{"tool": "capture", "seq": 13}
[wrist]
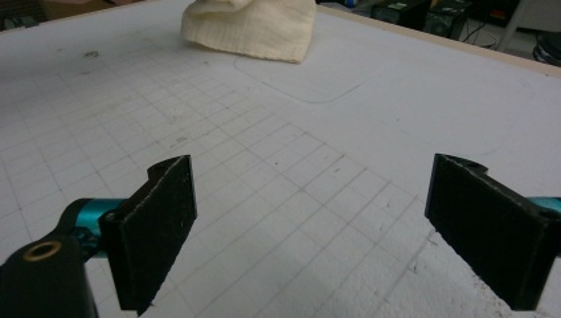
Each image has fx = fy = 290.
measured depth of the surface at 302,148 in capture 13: 0.225m.
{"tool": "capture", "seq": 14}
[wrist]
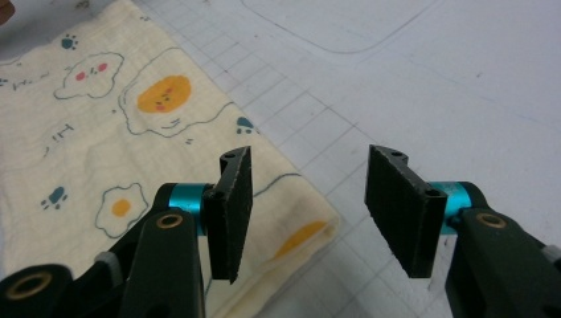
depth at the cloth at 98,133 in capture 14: 0.192m.
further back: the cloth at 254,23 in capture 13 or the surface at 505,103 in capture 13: The cloth at 254,23 in capture 13.
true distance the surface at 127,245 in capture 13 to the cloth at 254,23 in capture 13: 0.335m.
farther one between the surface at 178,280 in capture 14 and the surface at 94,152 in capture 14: The surface at 94,152 in capture 14.
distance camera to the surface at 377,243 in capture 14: 0.120m.
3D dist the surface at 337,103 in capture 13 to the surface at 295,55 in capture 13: 0.110m.
